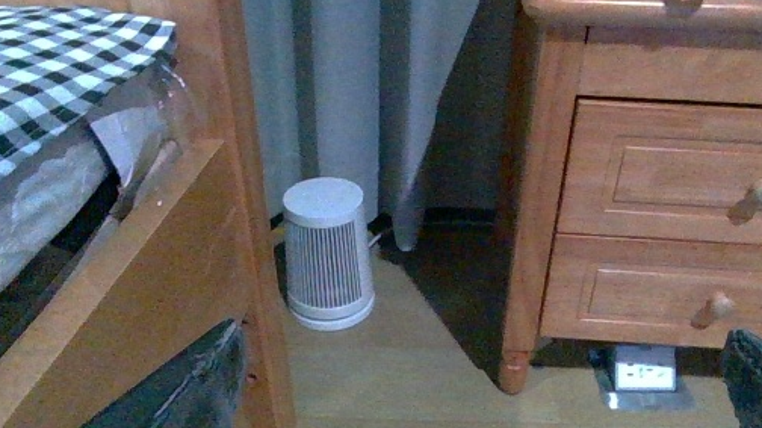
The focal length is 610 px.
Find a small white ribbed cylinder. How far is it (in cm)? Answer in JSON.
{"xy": [324, 251], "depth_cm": 83.4}
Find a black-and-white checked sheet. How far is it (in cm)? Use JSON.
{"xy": [37, 76], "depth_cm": 30.7}
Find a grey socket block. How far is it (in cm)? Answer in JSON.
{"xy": [643, 375], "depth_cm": 75.9}
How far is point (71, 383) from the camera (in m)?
0.27
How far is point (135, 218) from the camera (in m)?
0.36
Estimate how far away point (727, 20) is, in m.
0.49
